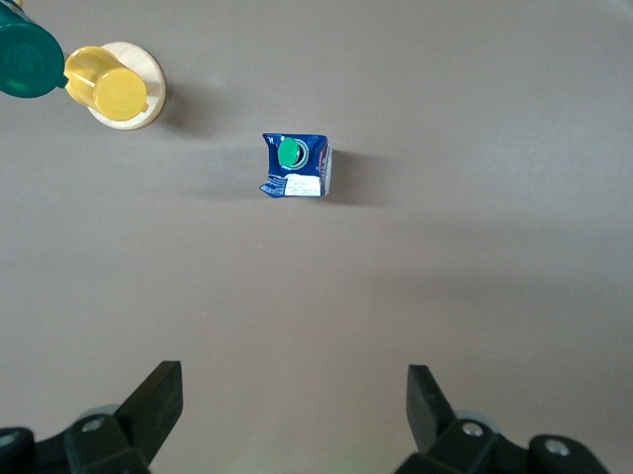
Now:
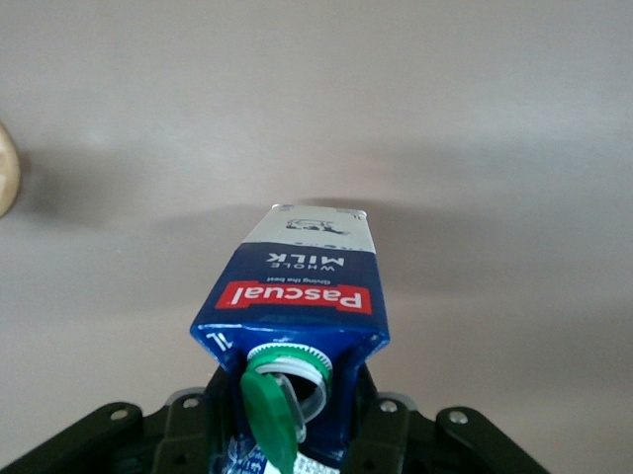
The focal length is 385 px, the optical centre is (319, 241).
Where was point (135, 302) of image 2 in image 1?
[221, 190]
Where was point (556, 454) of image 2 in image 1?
[491, 339]
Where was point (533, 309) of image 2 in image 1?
[481, 227]
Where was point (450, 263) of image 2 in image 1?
[428, 188]
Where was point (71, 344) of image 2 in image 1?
[174, 214]
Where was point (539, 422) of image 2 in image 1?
[481, 312]
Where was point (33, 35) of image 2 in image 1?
[191, 17]
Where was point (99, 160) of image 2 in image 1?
[215, 95]
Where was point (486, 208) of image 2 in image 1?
[454, 154]
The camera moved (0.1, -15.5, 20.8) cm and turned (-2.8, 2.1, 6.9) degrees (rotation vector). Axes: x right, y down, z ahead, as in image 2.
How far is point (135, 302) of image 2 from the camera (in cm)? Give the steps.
Match in image 1: (221, 190)
Lens distortion: small
Without the rotation = (221, 190) rotated by (2.8, -2.1, -6.9) degrees = (198, 183)
Disparity in y = 183 − 302 = -119 px
Pixels from centre = 183 − 241 = -58 px
Depth = (focal length × move down − pixels from centre × move ahead) / disparity = (385 × (-15.5) − (-58) × 20.8) / (-119) = (-5967.5 − (-1206.4)) / (-119) = -4761.1 / (-119) = 40.0 cm
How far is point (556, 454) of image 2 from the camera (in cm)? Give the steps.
Match in image 1: (491, 339)
Lens distortion: small
Without the rotation = (491, 339) rotated by (2.8, -2.1, -6.9) degrees = (482, 298)
Disparity in y = 298 − 454 = -156 px
Pixels from centre = 298 − 241 = 57 px
Depth = (focal length × move down − pixels from centre × move ahead) / disparity = (385 × (-15.5) − 57 × 20.8) / (-156) = (-5967.5 − 1185.6) / (-156) = -7153.1 / (-156) = 45.9 cm
